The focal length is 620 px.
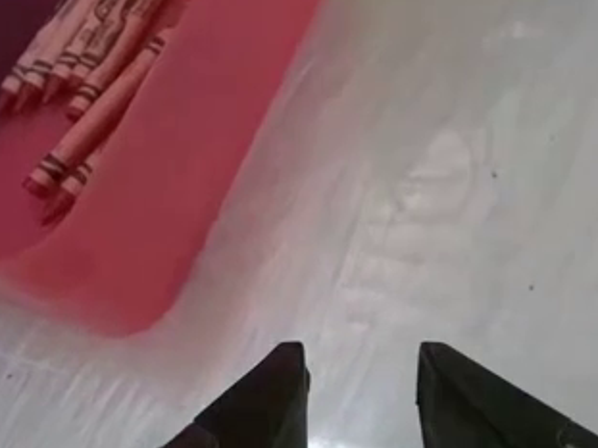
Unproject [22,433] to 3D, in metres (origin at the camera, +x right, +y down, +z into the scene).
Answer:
(-0.083, 0.063, 0.182)

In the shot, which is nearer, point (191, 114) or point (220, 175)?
point (191, 114)

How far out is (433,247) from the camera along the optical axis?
18.9 centimetres

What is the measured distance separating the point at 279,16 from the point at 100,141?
79mm

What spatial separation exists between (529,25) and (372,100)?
0.209ft

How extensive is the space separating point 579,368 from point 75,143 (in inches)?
6.97

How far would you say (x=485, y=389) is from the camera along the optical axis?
0.275 feet

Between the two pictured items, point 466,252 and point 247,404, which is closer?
point 247,404

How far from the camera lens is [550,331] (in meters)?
0.169

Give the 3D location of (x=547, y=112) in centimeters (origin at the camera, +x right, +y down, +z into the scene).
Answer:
(8.2, -3.6, 20.7)

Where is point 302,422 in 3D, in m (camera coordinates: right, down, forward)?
(0.001, 0.029, 0.089)

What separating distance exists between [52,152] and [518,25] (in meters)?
0.171

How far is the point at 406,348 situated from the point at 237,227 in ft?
0.223

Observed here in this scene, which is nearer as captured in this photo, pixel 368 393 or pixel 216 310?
pixel 368 393

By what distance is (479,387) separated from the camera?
0.277ft

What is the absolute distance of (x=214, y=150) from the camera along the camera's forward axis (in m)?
0.193

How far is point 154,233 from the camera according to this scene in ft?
0.560

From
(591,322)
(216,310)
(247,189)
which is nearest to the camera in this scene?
(591,322)

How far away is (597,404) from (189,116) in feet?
0.432

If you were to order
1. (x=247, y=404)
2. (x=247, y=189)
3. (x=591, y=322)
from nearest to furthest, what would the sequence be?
(x=247, y=404)
(x=591, y=322)
(x=247, y=189)

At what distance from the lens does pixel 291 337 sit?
182mm

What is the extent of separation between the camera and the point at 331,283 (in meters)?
0.189

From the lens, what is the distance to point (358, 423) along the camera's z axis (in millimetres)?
166
